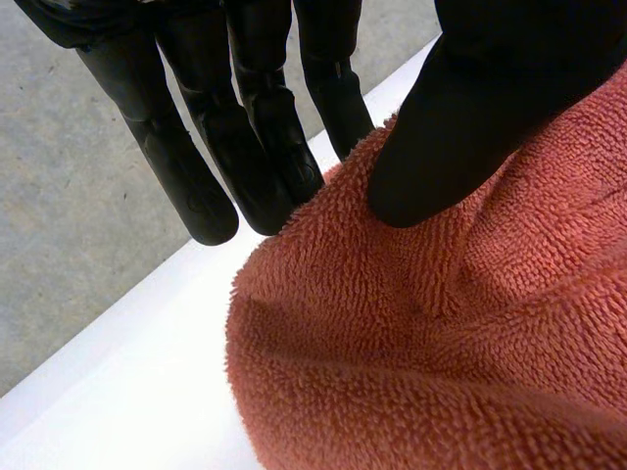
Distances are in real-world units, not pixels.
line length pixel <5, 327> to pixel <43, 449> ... 0.23 meters.
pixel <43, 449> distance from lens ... 0.30 meters.
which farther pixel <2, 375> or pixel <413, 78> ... Pixel <413, 78>.
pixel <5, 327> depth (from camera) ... 0.46 meters.
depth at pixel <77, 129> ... 0.47 meters.
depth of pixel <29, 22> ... 0.43 meters.
